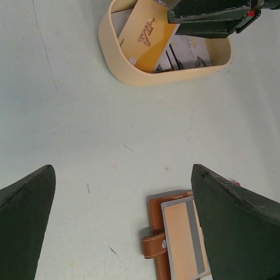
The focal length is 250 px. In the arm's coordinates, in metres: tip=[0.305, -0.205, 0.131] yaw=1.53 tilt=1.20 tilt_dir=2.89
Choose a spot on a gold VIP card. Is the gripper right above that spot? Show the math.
Gold VIP card: pixel (146, 38)
Going straight down, the gripper lands at: (67, 186)
Offset right in the picture ~ 0.075 m
Offset up in the picture ~ 0.176 m
Picture right, in the arm's axes = (cos(yaw), sin(yaw)) = (cos(1.53), sin(1.53)) = (0.041, 0.999)
Picture up, in the arm's axes = (-sin(yaw), cos(yaw)) = (-0.999, 0.041)
Move = offset right * picture right + offset up * picture up = 0.075 * (0.041, 0.999) + 0.176 * (-0.999, 0.041) = (-0.173, 0.082) m
Target = tip + move = (0.305, -0.205) + (-0.173, 0.082) = (0.132, -0.123) m
Distance to move = sqrt((-0.173)**2 + 0.082**2) = 0.191 m
Lined up (within 0.02 m)? 0.191 >= 0.02, so no
